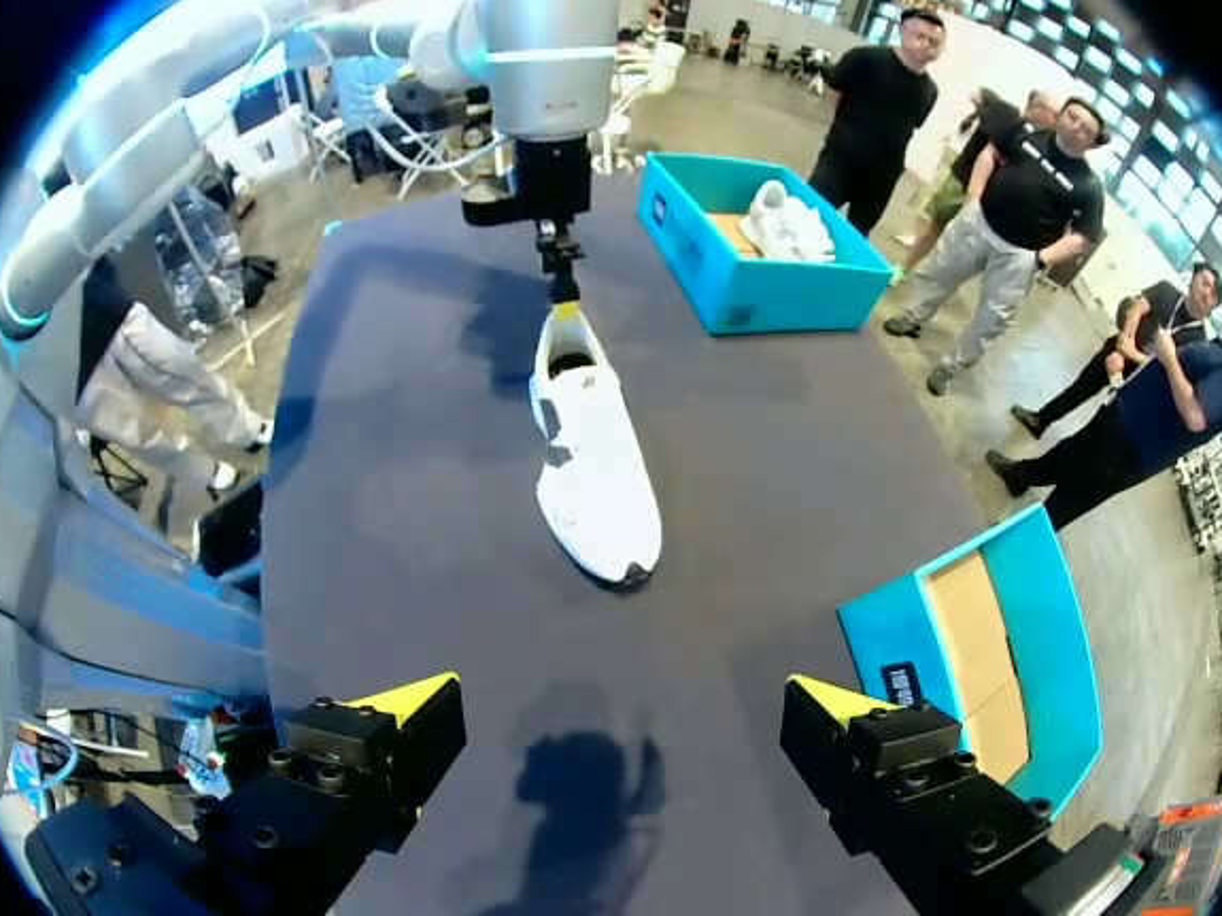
Camera's view: is leftward or rightward the way to push the sneaker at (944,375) so it ends up touching the blue shoebox?

Leftward

Approaching the sneaker to sweep it apart from the blue shoebox: come at it from the right or left, in camera terms?

Left

Tearing strips off a print of this image starting at its bottom, which of the white shoe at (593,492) or the blue shoebox is torn away first?

The white shoe

